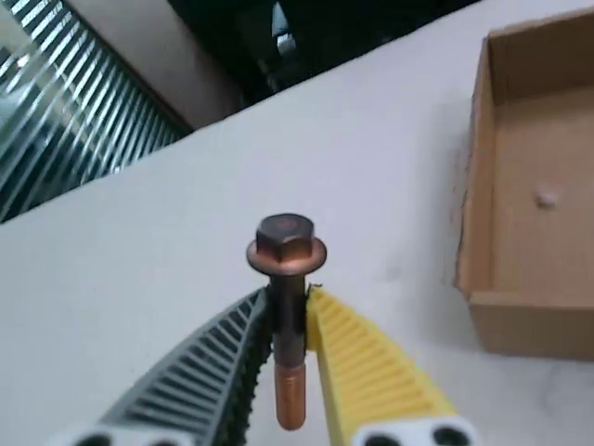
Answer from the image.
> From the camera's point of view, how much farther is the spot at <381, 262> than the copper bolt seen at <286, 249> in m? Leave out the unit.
0.134
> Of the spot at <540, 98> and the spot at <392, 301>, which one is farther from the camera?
spot at <540, 98>
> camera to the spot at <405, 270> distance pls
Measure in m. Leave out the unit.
0.234
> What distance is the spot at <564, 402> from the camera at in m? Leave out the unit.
0.180
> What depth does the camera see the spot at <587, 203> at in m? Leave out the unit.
0.240
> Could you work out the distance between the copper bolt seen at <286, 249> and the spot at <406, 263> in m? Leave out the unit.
0.148
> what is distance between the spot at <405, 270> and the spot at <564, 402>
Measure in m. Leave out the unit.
0.092
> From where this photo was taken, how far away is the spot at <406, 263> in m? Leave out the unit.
0.237
